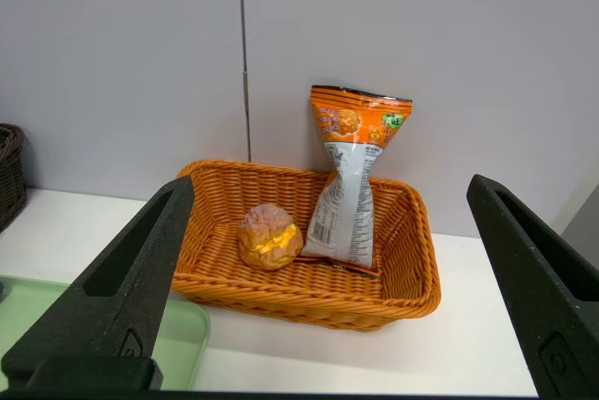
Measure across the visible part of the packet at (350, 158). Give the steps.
True size: about 18.7 cm
Endpoints: (332, 259), (362, 91)
Size in the image = sqrt((362 - 332)^2 + (259 - 91)^2) = 171 px
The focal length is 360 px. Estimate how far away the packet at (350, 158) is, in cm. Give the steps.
Depth = focal length * true size / size in the image = 360 * 18.7 / 171 = 39.4 cm
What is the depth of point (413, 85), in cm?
37.9
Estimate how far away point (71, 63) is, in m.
0.407
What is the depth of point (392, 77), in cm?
37.6
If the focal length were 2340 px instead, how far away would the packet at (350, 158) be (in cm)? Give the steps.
Depth = focal length * true size / size in the image = 2340 * 18.7 / 171 = 255.9 cm
